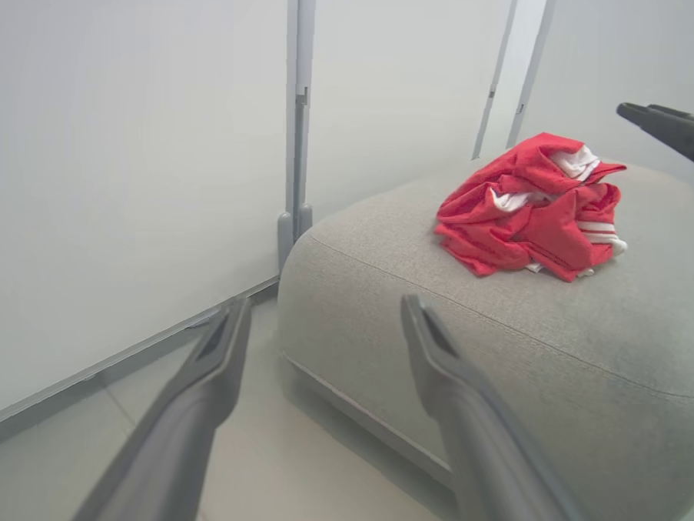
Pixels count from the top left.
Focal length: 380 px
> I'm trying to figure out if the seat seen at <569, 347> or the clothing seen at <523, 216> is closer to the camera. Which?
The seat
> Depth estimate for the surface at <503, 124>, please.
Approximately 157.0 cm
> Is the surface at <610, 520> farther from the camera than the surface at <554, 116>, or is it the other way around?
The surface at <554, 116>
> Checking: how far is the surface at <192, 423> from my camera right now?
Approximately 7.0 cm
